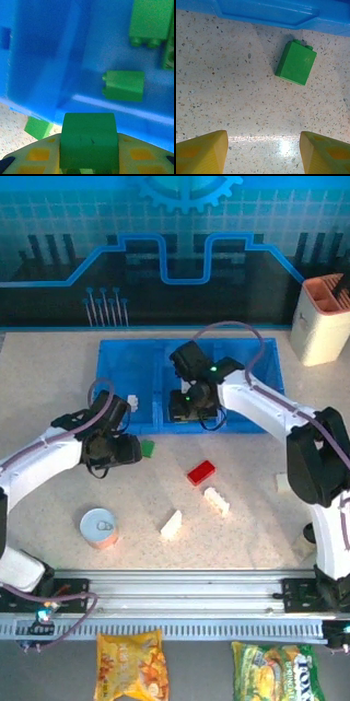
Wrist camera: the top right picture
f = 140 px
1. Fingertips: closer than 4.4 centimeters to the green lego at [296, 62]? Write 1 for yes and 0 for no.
0
